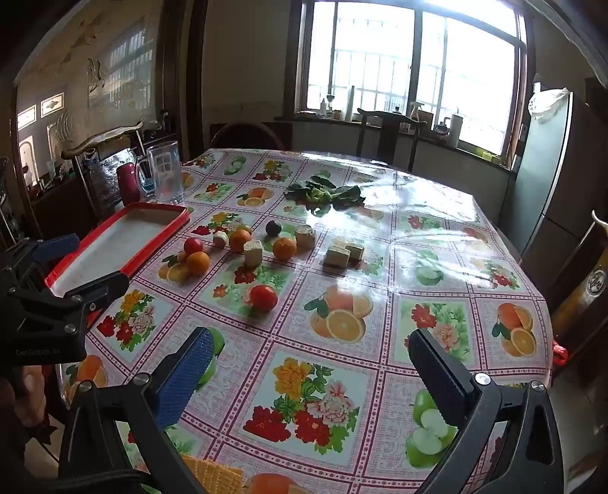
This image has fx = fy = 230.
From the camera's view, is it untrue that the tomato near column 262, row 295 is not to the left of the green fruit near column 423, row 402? yes
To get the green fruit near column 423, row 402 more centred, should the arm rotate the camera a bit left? no
